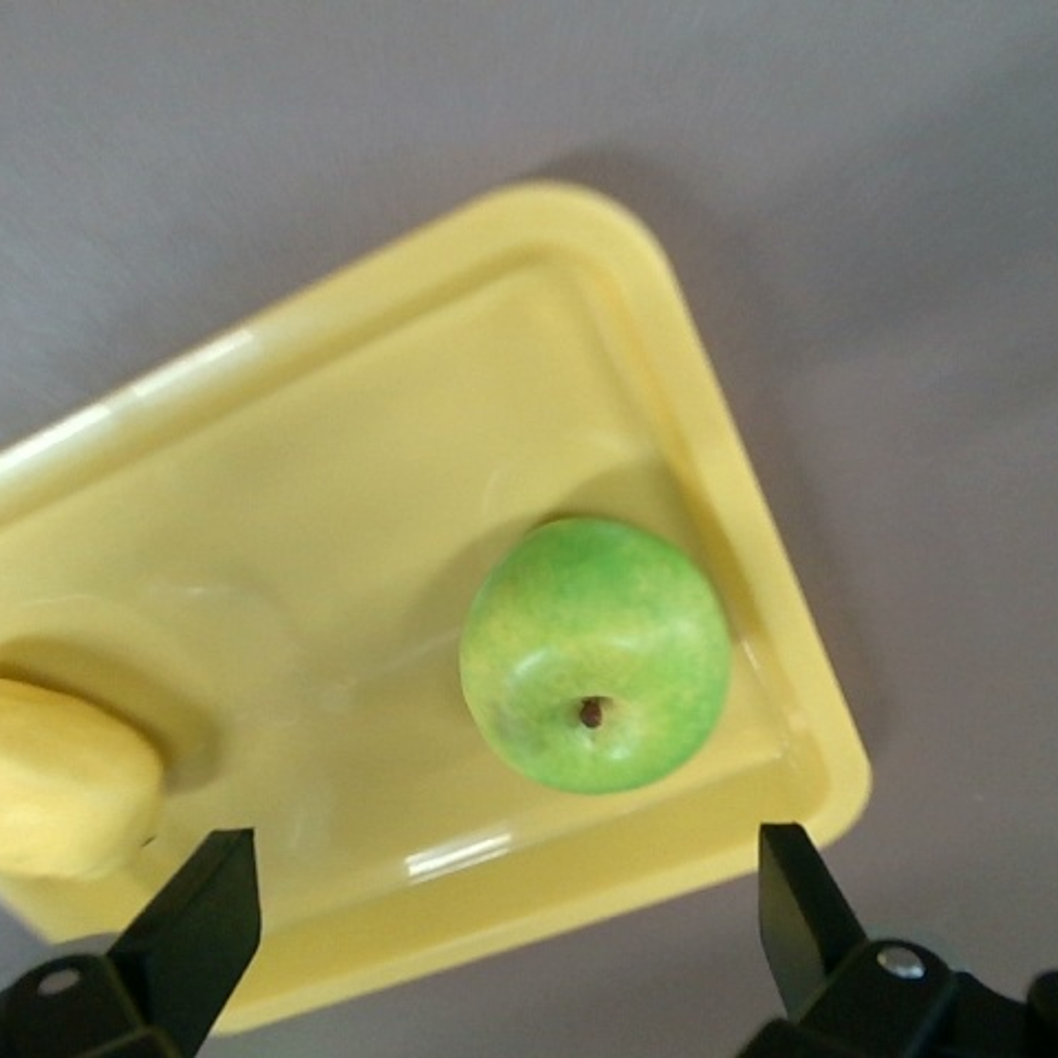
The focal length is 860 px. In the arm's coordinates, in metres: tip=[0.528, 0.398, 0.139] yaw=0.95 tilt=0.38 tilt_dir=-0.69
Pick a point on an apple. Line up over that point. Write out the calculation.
Apple: at (596, 651)
Where the gripper would land: (529, 605)
Gap right in the picture ≈ 0.019 m
Gap up in the picture ≈ -0.007 m
Picture right, in the arm's axes = (cos(yaw), sin(yaw)) = (cos(0.95), sin(0.95)) = (0.582, 0.813)
Picture up, in the arm's axes = (-sin(yaw), cos(yaw)) = (-0.813, 0.582)
Move = gap right * picture right + gap up * picture up = 0.019 * (0.582, 0.813) + (-0.007) * (-0.813, 0.582) = (0.017, 0.011) m
Target = tip + move = (0.528, 0.398) + (0.017, 0.011) = (0.545, 0.409) m
Distance to move = sqrt(0.017^2 + 0.011^2) = 0.02025 m
Lined up already (within 0.02 m)? 0.02025 >= 0.02, so no
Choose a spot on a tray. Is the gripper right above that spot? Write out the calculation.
Tray: at (406, 441)
Where the gripper would land: (529, 605)
Gap right in the picture ≈ -0.041 m
Gap up in the picture ≈ 0.028 m
Picture right, in the arm's axes = (cos(yaw), sin(yaw)) = (cos(0.95), sin(0.95)) = (0.582, 0.813)
Picture up, in the arm's axes = (-sin(yaw), cos(yaw)) = (-0.813, 0.582)
Move = gap right * picture right + gap up * picture up = -0.041 * (0.582, 0.813) + 0.028 * (-0.813, 0.582) = (-0.047, -0.017) m
Target = tip + move = (0.528, 0.398) + (-0.047, -0.017) = (0.481, 0.381) m
Distance to move = sqrt((-0.047)^2 + (-0.017)^2) = 0.050 m
Lined up (within 0.02 m)? 0.050 >= 0.02, so no
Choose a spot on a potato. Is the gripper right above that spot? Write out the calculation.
Potato: at (23, 776)
Where the gripper would land: (529, 605)
Gap right in the picture ≈ -0.176 m
Gap up in the picture ≈ -0.078 m
Picture right, in the arm's axes = (cos(yaw), sin(yaw)) = (cos(0.95), sin(0.95)) = (0.582, 0.813)
Picture up, in the arm's axes = (-sin(yaw), cos(yaw)) = (-0.813, 0.582)
Move = gap right * picture right + gap up * picture up = -0.176 * (0.582, 0.813) + (-0.078) * (-0.813, 0.582) = (-0.039, -0.188) m
Target = tip + move = (0.528, 0.398) + (-0.039, -0.188) = (0.489, 0.210) m
Distance to move = sqrt((-0.039)^2 + (-0.188)^2) = 0.192 m
Lined up (within 0.02 m)? 0.192 >= 0.02, so no
